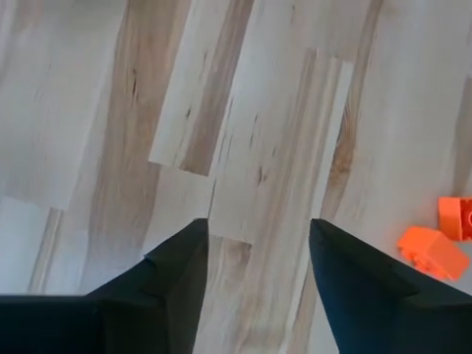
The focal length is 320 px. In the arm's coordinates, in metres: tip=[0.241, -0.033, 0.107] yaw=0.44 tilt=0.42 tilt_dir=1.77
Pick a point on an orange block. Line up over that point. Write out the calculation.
Orange block: pixel (435, 255)
Going straight down, the gripper lands at: (232, 216)
Error right in the picture ≈ 0.137 m
Error up in the picture ≈ -0.027 m
Picture right, in the arm's axes = (cos(yaw), sin(yaw)) = (cos(0.44), sin(0.44)) = (0.905, 0.426)
Picture up, in the arm's axes = (-sin(yaw), cos(yaw)) = (-0.426, 0.905)
Move = error right * picture right + error up * picture up = 0.137 * (0.905, 0.426) + (-0.027) * (-0.426, 0.905) = (0.135, 0.034) m
Target = tip + move = (0.241, -0.033) + (0.135, 0.034) = (0.376, 0.001) m
Length of the move = sqrt(0.135^2 + 0.034^2) = 0.139 m
Lined up before moving (within 0.02 m)? 0.139 >= 0.02, so no
